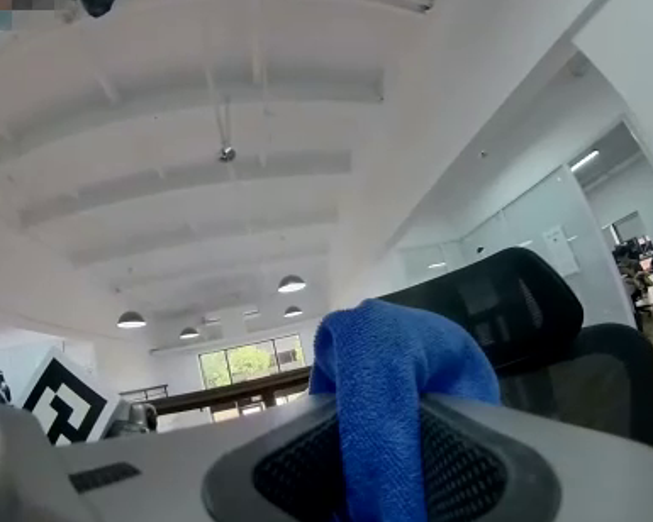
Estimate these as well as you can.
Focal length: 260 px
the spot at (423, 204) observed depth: 243.6 cm
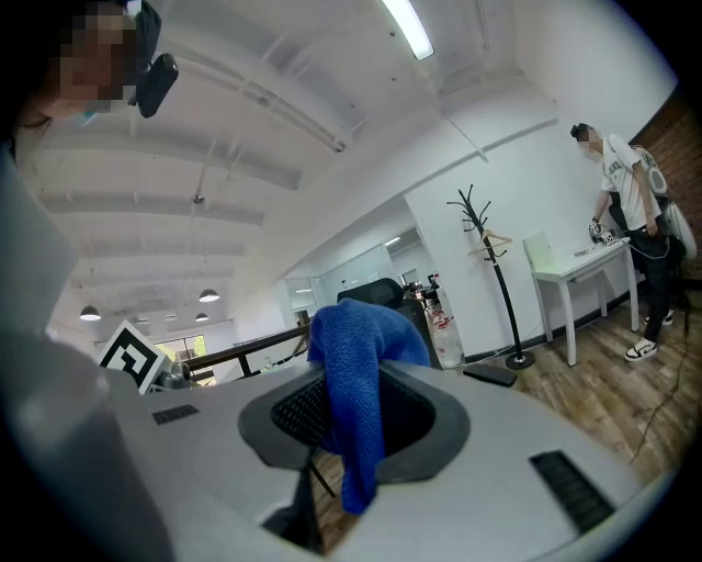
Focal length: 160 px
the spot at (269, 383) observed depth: 6.5 cm
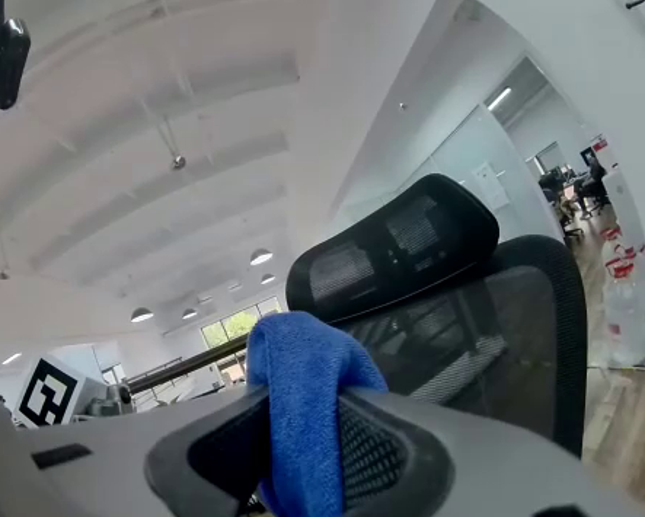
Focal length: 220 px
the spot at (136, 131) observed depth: 195.5 cm
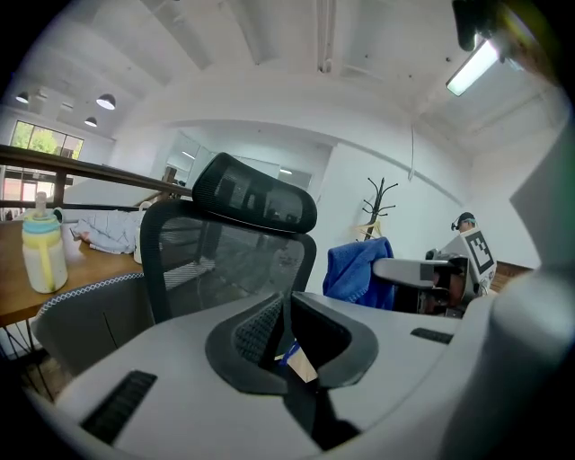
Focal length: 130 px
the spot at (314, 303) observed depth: 8.3 cm
